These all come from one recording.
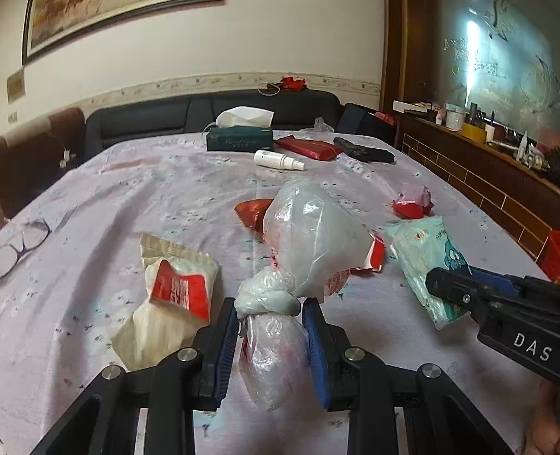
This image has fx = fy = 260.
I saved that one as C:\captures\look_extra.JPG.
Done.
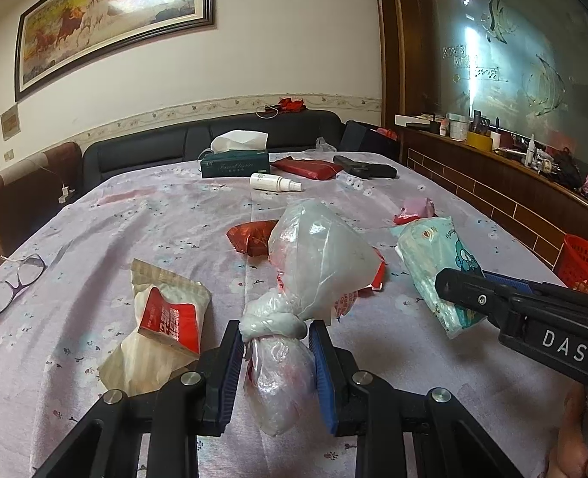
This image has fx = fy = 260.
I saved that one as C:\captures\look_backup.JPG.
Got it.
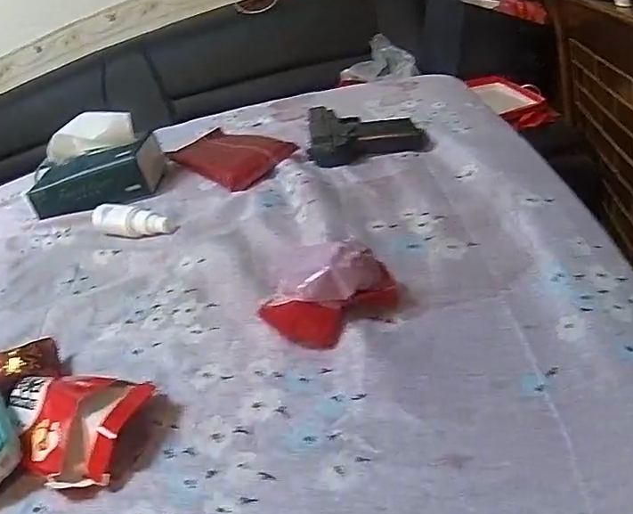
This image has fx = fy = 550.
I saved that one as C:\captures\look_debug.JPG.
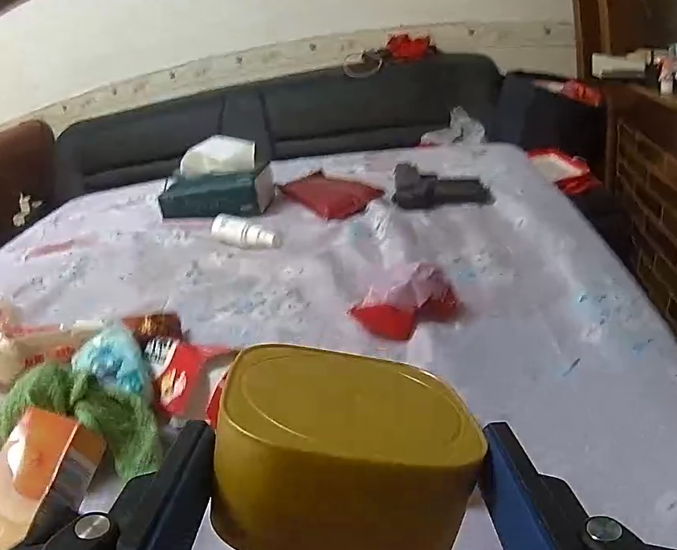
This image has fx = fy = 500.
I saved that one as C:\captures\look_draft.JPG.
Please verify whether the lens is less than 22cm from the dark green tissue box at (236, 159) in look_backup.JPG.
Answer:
no
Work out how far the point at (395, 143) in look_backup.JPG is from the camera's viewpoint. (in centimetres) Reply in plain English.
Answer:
The camera is separated from the point at (395, 143) in look_backup.JPG by 134.6cm.
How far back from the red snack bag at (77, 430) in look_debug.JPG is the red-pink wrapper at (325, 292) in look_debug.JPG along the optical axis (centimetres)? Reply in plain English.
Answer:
The additional distance from the camera to the red-pink wrapper at (325, 292) in look_debug.JPG, beyond the red snack bag at (77, 430) in look_debug.JPG, is 5.6cm.
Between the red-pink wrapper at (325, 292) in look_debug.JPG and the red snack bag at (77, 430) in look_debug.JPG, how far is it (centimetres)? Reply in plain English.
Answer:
Straight-line distance, the red snack bag at (77, 430) in look_debug.JPG to the red-pink wrapper at (325, 292) in look_debug.JPG: 15.2cm.
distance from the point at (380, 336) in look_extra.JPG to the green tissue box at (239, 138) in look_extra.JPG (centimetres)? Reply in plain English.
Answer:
Going straight from the point at (380, 336) in look_extra.JPG to the green tissue box at (239, 138) in look_extra.JPG covers 46.6cm.
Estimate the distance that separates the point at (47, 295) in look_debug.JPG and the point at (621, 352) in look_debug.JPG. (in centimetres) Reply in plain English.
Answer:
The direct distance between the point at (47, 295) in look_debug.JPG and the point at (621, 352) in look_debug.JPG works out to 43.5cm.
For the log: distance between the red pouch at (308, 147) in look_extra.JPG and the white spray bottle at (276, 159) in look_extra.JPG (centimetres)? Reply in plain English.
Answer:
Straight-line distance, the red pouch at (308, 147) in look_extra.JPG to the white spray bottle at (276, 159) in look_extra.JPG: 14.1cm.
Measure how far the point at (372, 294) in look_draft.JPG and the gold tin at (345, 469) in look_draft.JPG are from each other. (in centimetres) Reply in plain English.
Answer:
Measured in 3D, the distance from the point at (372, 294) in look_draft.JPG to the gold tin at (345, 469) in look_draft.JPG is 27.1cm.
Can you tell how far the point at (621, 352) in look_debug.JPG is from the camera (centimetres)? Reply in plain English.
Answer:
The camera sees the point at (621, 352) in look_debug.JPG at a depth of 25.7cm.
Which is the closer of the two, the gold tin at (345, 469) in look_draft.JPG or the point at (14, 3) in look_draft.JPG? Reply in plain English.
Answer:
Between the gold tin at (345, 469) in look_draft.JPG and the point at (14, 3) in look_draft.JPG, the one more in the foreground is the gold tin at (345, 469) in look_draft.JPG.
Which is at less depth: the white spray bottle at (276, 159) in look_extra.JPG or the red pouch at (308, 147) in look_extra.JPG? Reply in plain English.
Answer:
Of the white spray bottle at (276, 159) in look_extra.JPG and the red pouch at (308, 147) in look_extra.JPG, the camera is closer to the white spray bottle.
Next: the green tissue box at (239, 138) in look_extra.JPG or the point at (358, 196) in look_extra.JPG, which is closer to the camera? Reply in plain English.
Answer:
In the depth comparison of the green tissue box at (239, 138) in look_extra.JPG and the point at (358, 196) in look_extra.JPG, the closer one is the point at (358, 196) in look_extra.JPG.
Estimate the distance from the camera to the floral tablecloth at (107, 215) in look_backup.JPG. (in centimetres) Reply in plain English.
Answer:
Looking through the camera, the floral tablecloth at (107, 215) in look_backup.JPG is about 39.8cm away.
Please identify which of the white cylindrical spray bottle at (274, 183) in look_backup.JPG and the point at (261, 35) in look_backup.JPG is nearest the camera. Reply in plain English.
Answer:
When the white cylindrical spray bottle at (274, 183) in look_backup.JPG and the point at (261, 35) in look_backup.JPG are compared by distance to the camera, the closer is the white cylindrical spray bottle at (274, 183) in look_backup.JPG.
